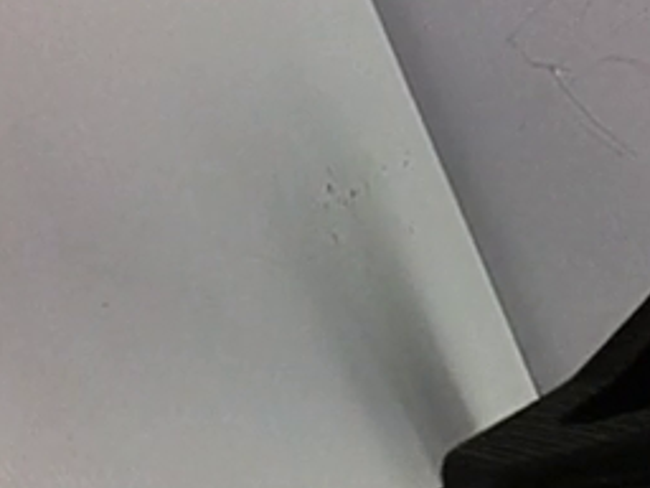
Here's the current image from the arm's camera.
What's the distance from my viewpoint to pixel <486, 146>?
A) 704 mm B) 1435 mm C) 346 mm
A)
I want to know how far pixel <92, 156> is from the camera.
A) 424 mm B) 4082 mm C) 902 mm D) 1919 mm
A)
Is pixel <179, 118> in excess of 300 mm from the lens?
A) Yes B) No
A)
